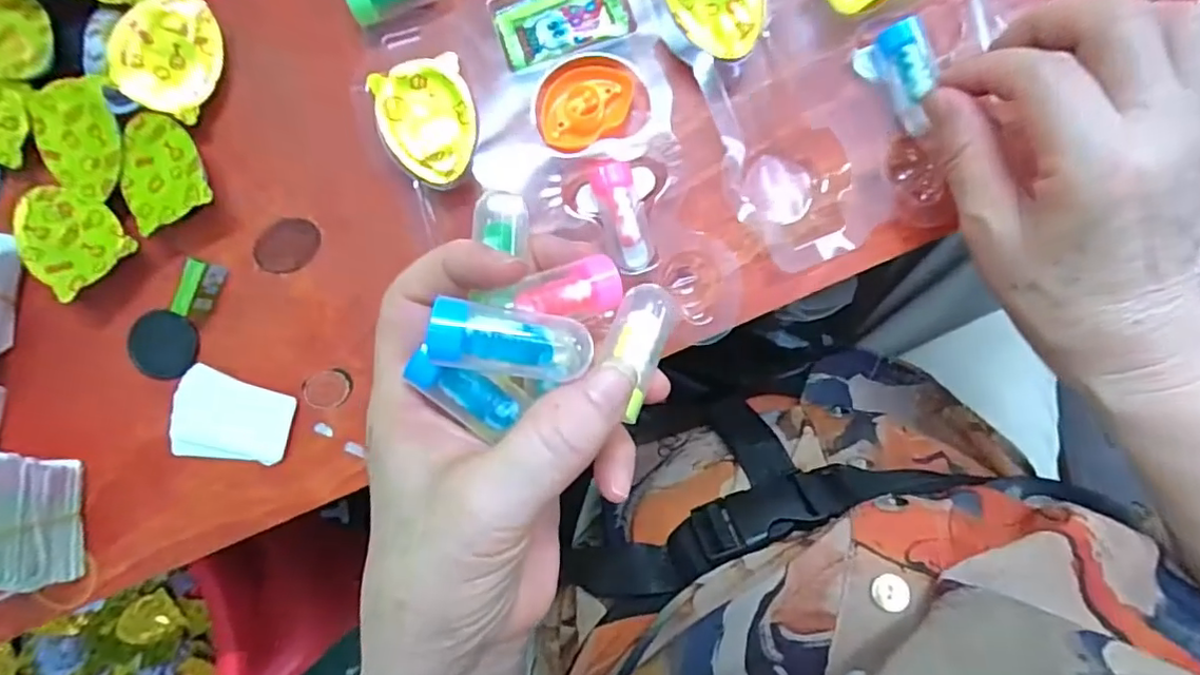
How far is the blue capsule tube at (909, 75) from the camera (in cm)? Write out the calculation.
Endpoints: (888, 27), (925, 132)
True size ≈ 4.8 cm
Apparent size = √((925 − 888)² + (132 − 27)²) = 111 px
Focal length ≈ 610 px
Distance = focal length × true size ÷ apparent size = 610 × 4.8 ÷ 111 = 26.4 cm
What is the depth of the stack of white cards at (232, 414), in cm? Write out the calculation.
Endpoints: (171, 405), (289, 435)
True size ≈ 5.6 cm
Apparent size = √((289 − 171)² + (435 − 405)²) = 122 px
Distance = focal length × true size ÷ apparent size = 610 × 5.6 ÷ 122 = 28.0 cm
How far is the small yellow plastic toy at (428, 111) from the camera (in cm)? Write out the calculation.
Endpoints: (411, 59), (448, 188)
True size ≈ 5.8 cm
Apparent size = √((448 − 411)² + (188 − 59)²) = 134 px
Distance = focal length × true size ÷ apparent size = 610 × 5.8 ÷ 134 = 26.4 cm
